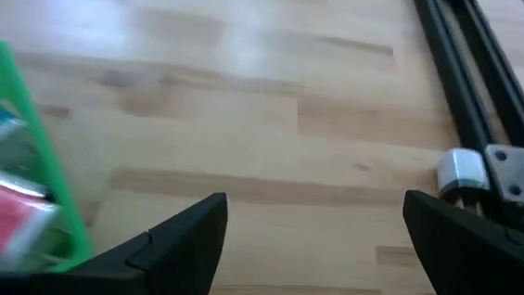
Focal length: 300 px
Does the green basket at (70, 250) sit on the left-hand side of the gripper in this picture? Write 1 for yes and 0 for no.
1

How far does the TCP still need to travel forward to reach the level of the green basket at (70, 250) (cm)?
~1 cm

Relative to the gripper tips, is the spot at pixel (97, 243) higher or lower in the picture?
lower

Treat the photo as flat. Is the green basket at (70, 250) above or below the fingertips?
below

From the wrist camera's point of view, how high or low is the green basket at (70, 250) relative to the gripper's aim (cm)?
3 cm down

